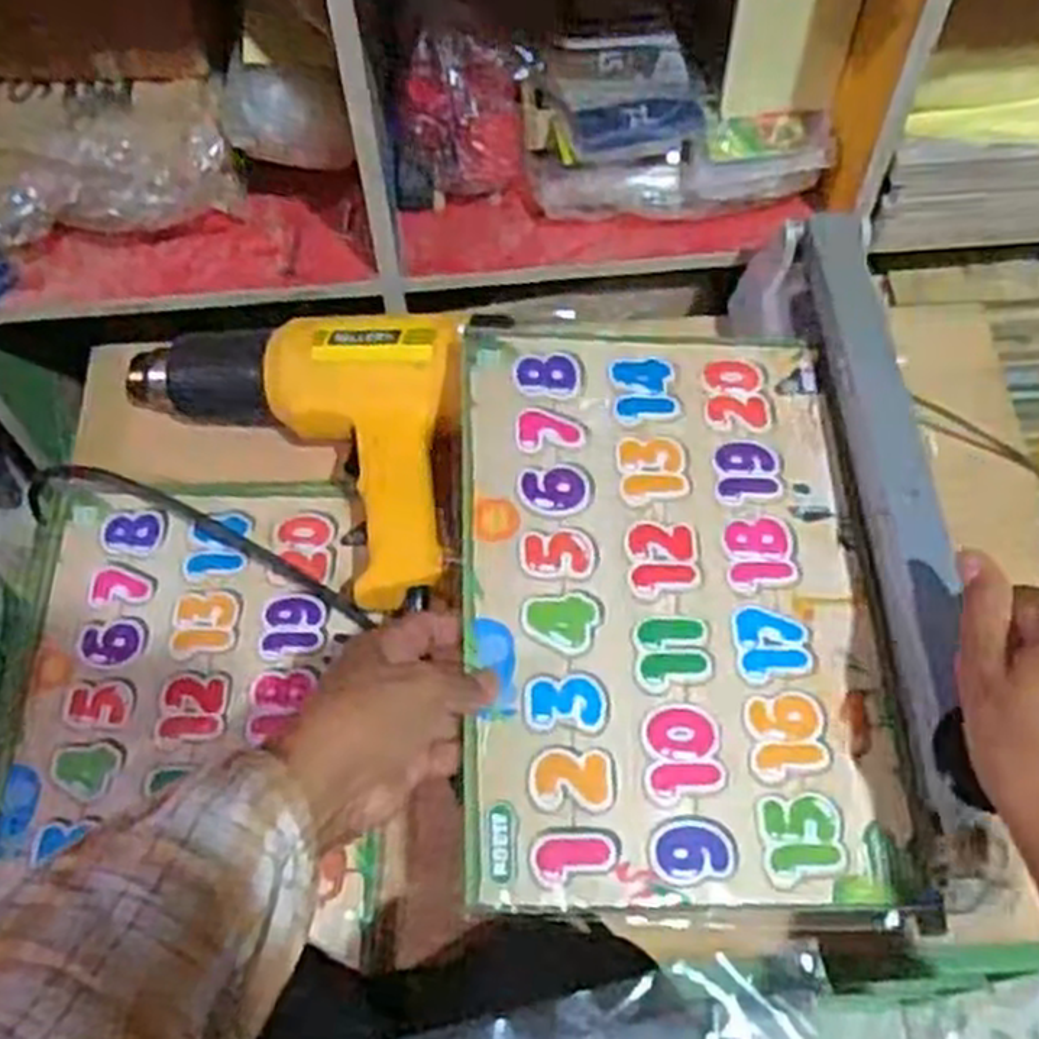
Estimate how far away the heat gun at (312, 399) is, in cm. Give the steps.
Edge pixels: (124, 386), (457, 386)
Real span ≈ 19.6 cm
Apparent span = 457 - 124 = 333 px
Focal length ≈ 1090 px
Distance from the camera = focal length · real span / apparent span = 1090 · 19.6 / 333 = 64.2 cm
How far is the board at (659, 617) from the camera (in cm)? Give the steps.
Edge pixels: (684, 340), (684, 905)
Real span ≈ 28.0 cm
Apparent span = 905 - 340 = 565 px
Distance from the camera = focal length · real span / apparent span = 1090 · 28.0 / 565 = 54.0 cm
